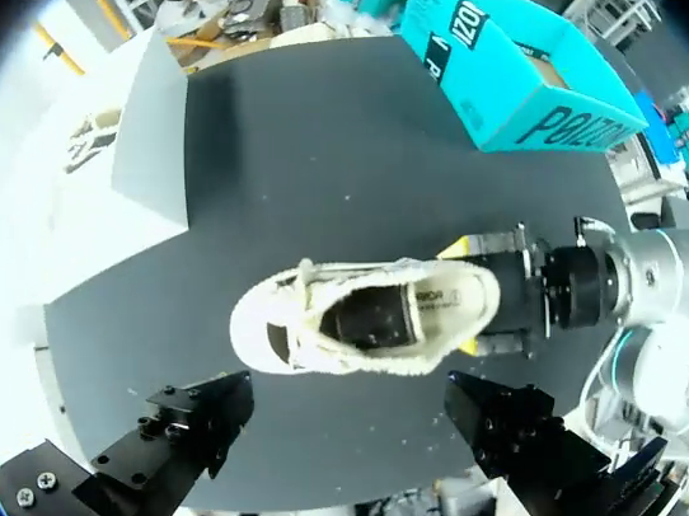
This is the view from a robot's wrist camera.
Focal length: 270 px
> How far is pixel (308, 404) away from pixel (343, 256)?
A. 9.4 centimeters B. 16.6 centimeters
B
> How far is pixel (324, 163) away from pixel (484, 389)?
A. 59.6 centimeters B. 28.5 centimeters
B
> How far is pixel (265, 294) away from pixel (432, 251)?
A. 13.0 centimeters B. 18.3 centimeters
B
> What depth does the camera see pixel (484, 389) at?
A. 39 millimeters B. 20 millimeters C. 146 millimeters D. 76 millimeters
D
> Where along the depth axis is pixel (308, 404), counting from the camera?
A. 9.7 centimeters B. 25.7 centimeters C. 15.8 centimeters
B
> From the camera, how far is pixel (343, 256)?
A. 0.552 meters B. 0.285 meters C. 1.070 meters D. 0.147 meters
B
